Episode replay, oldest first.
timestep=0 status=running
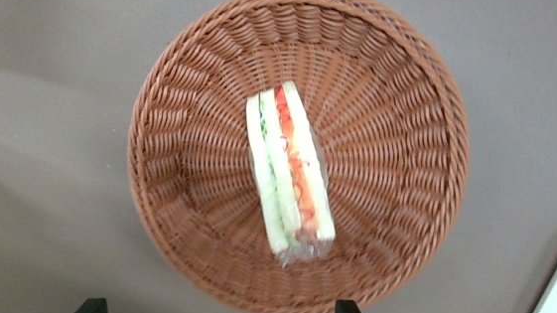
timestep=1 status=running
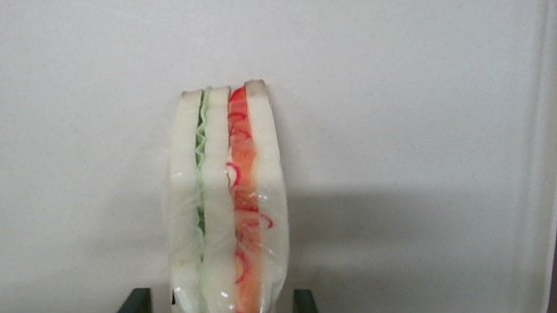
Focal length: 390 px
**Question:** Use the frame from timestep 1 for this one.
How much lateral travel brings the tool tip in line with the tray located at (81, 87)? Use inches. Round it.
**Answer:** 3 left

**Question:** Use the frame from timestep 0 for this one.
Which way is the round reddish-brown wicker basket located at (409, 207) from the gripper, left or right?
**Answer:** right

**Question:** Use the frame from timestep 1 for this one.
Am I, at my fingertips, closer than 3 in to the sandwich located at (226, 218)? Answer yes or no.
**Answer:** yes

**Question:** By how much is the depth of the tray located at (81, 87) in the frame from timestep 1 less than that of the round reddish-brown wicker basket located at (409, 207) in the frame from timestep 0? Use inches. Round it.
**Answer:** 6

